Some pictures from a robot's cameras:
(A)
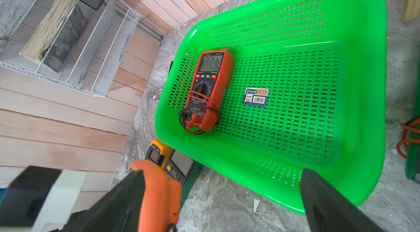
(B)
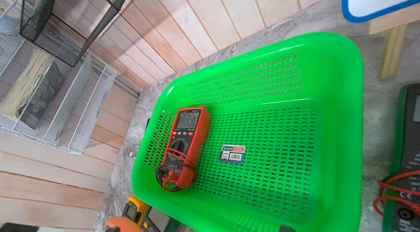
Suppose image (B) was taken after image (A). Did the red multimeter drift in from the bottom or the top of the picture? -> The top.
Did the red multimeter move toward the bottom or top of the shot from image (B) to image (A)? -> Top.
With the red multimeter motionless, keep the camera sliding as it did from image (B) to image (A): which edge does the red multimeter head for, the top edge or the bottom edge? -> The top edge.
